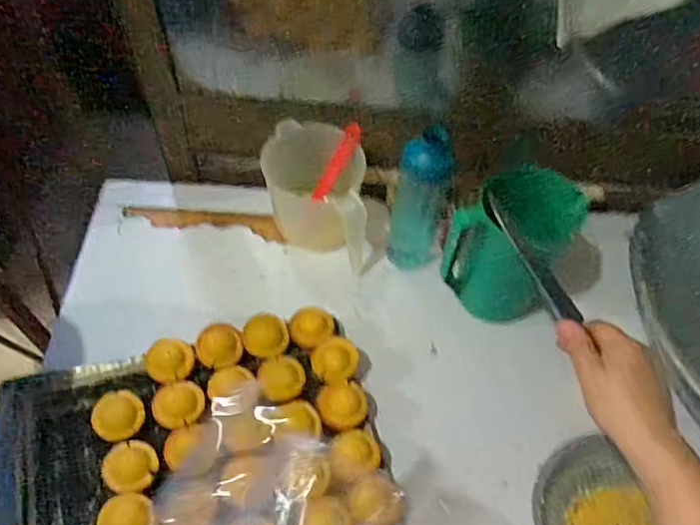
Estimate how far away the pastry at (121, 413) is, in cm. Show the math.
Endpoints: (90, 416), (145, 416)
Actual span: about 7.4 cm
Span in the image = 145 - 90 = 55 px
Focal length: about 560 px
Depth = focal length * actual span / span in the image = 560 * 7.4 / 55 = 75.3 cm
